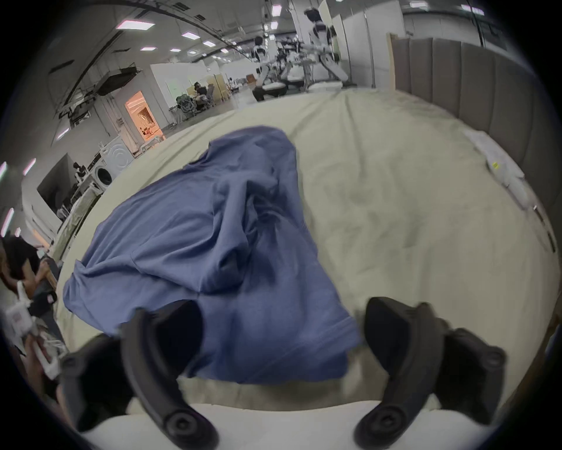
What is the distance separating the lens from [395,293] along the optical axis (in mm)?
96

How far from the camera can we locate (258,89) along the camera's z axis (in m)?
2.762

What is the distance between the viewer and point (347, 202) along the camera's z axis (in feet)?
0.518

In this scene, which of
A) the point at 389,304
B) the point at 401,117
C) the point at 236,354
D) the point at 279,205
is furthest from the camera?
the point at 401,117

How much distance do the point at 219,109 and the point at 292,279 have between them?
19.370 ft

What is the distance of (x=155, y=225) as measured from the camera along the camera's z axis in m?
0.214

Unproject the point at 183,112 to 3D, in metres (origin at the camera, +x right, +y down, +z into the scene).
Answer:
(-3.798, -4.402, 4.839)

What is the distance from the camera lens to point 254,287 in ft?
0.407

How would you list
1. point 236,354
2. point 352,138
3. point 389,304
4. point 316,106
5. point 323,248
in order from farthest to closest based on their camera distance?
point 316,106, point 352,138, point 323,248, point 236,354, point 389,304

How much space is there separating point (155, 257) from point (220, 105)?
271.35 inches

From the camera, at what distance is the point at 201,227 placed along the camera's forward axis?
0.173 m

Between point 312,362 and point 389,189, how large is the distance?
0.178 metres

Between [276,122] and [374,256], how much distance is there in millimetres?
395

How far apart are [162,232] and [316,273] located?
0.188m

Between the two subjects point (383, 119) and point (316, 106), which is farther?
point (316, 106)

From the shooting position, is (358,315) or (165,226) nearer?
(358,315)

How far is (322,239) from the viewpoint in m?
0.139

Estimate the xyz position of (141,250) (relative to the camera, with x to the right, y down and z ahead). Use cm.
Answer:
(-17.3, 3.2, 15.7)

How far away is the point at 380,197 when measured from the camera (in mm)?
153

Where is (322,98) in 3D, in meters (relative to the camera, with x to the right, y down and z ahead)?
(0.159, -0.482, 0.503)

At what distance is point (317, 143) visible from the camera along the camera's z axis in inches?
9.82

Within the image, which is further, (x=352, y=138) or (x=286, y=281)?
(x=352, y=138)

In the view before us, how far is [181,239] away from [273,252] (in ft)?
0.350
